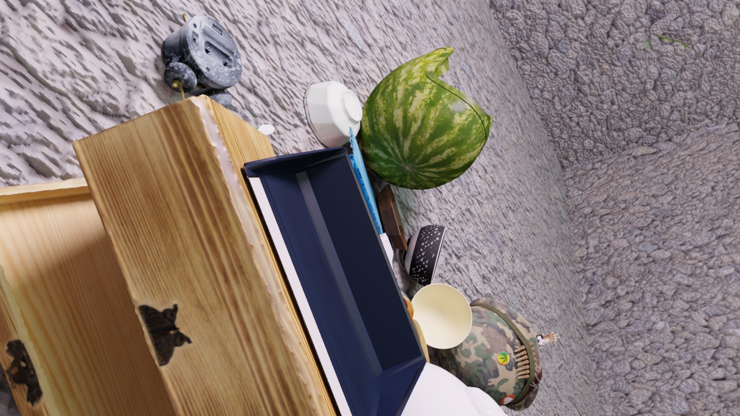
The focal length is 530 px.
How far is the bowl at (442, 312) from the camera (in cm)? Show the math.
Opposite edges: (442, 283), (442, 349)
True size ≈ 12.3 cm
Size in the image = 349 − 283 = 66 px
Distance from the camera = focal length × true size / size in the image = 530 × 12.3 / 66 = 98.8 cm
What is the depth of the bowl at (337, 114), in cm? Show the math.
Opposite edges: (332, 81), (332, 147)
True size ≈ 11.3 cm
Size in the image = 147 − 81 = 66 px
Distance from the camera = focal length × true size / size in the image = 530 × 11.3 / 66 = 90.7 cm
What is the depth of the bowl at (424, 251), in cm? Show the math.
Opposite edges: (435, 224), (418, 283)
True size ≈ 11.9 cm
Size in the image = √((435 − 418)² + (283 − 224)²) = 61 px
Distance from the camera = focal length × true size / size in the image = 530 × 11.9 / 61 = 103.4 cm
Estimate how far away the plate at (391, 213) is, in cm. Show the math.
Opposite edges: (386, 184), (403, 251)
True size ≈ 12.4 cm
Size in the image = √((403 − 386)² + (251 − 184)²) = 69 px
Distance from the camera = focal length × true size / size in the image = 530 × 12.4 / 69 = 95.2 cm
